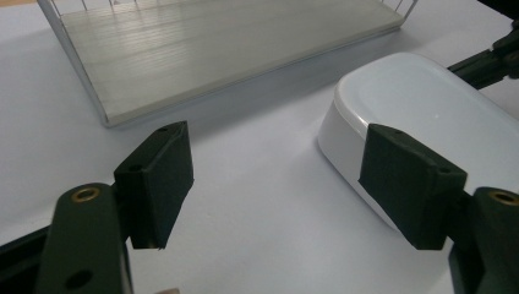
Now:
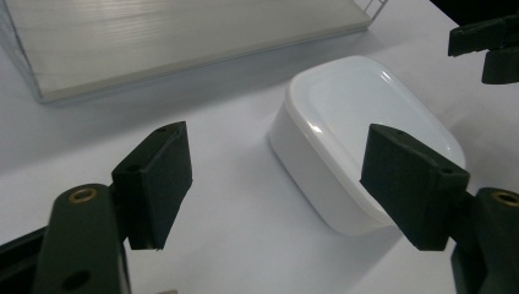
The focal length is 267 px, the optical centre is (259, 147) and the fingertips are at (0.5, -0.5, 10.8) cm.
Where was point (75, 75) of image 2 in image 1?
[134, 99]
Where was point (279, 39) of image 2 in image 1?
[315, 47]
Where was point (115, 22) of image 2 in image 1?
[162, 49]
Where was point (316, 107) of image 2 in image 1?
[367, 105]
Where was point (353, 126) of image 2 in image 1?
[408, 122]
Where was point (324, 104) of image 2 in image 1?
[376, 102]
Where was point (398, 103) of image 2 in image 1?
[454, 96]
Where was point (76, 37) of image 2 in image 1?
[131, 66]
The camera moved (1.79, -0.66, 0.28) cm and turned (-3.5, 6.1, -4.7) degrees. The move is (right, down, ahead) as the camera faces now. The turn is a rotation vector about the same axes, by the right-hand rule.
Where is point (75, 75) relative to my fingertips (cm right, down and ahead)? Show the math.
In image 1: (134, 99)
Lens distortion: small
Without the rotation = (134, 99) rotated by (3.5, -6.1, 4.7) degrees = (101, 67)
Shift in x = 101 − 75 = 26 px
Pixels from centre = 101 − 259 = -158 px
Depth = (focal length × move right − pixels from centre × move ahead) / shift = (267 × 1.79 − (-158) × 0.28) / 26 = (477.93 − (-44.24)) / 26 = 522.17 / 26 = 20.1 cm
Right of the camera ≈ -14.1 cm
Down from the camera ≈ -5.5 cm
Offset = (right, down, depth) − fingertips = (-14.1, -5.5, 20.1) − (0.5, -0.5, 10.8) = (-14.6, -5.0, 9.3) cm
Would the fingertips close on that exact spot? no
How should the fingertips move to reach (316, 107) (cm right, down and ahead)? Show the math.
In image 1: (367, 105)
Lens distortion: small
Without the rotation = (367, 105) rotated by (3.5, -6.1, 4.7) degrees = (340, 98)
Shift in x = 340 − 316 = 24 px
Pixels from centre = 340 − 259 = 81 px
Depth = (focal length × move right − pixels from centre × move ahead) / shift = (267 × 1.79 − 81 × 0.28) / 24 = (477.93 − 22.68) / 24 = 455.25 / 24 = 19.0 cm
Right of the camera = (x − centre x) × depth / focal length = (316 − 259) × 19.0 / 267 = 4.1 cm
Down from the camera = (y − centre y) × depth / focal length = (107 − 147) × 19.0 / 267 = -2.8 cm
Offset = (right, down, depth) − fingertips = (4.1, -2.8, 19.0) − (0.5, -0.5, 10.8) = (3.6, -2.3, 8.2) cm
Would the fingertips close on that exact spot? no
